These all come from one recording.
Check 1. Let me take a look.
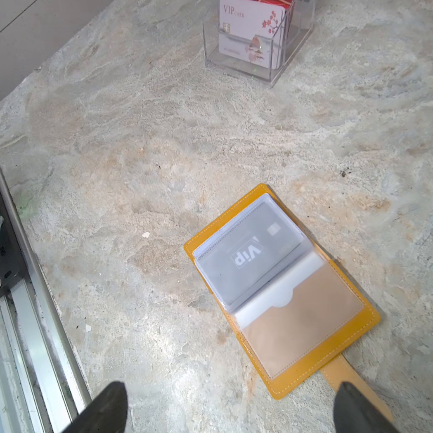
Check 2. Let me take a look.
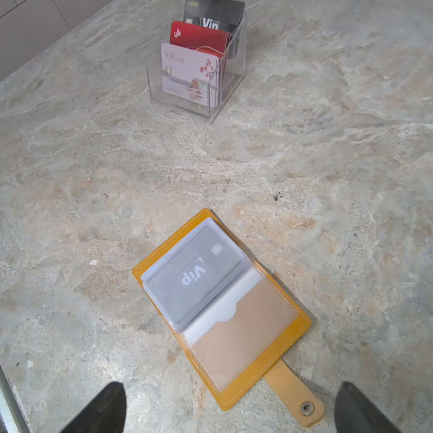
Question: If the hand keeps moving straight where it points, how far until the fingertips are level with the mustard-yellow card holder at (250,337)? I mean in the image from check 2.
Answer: About 12.5 cm along the axis.

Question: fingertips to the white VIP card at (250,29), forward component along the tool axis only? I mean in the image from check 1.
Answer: 33.1 cm ahead.

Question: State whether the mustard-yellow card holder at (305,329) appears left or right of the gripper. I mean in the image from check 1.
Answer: Right, I think.

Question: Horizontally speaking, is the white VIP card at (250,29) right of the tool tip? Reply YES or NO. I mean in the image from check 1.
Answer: YES

